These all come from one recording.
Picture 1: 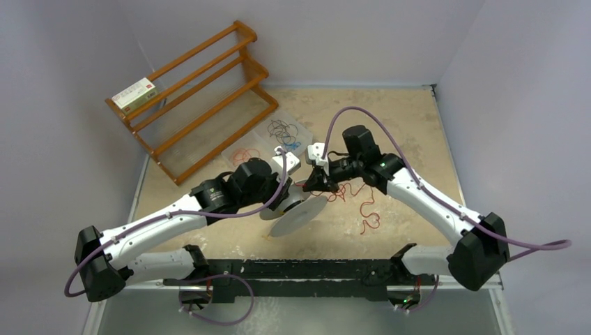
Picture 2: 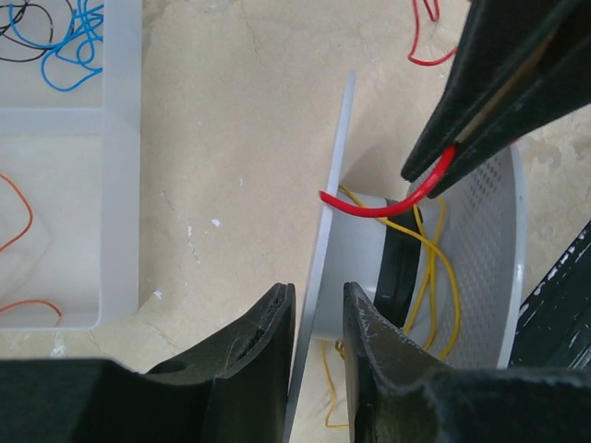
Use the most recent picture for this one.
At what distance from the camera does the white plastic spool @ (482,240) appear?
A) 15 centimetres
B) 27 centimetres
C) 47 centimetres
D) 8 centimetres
A

